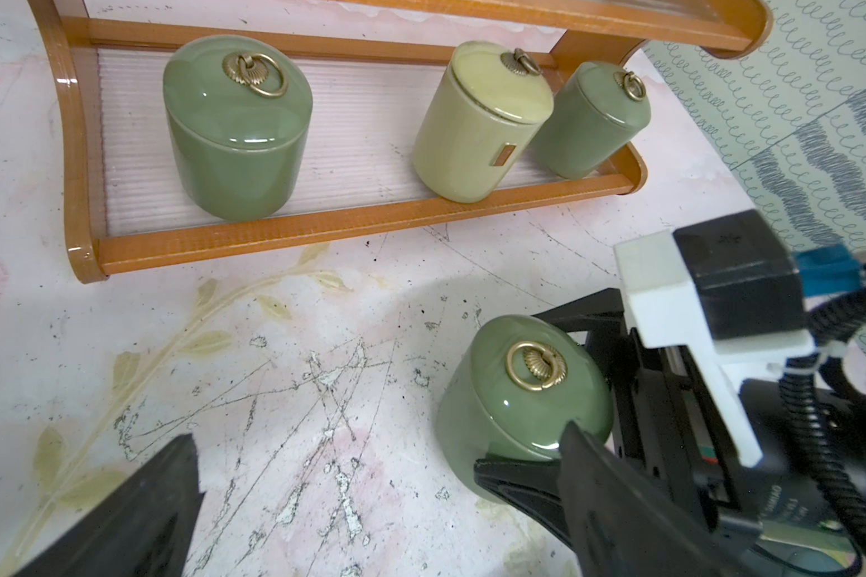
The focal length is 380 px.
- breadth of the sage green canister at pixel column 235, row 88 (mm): 71
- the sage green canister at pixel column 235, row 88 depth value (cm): 18.3
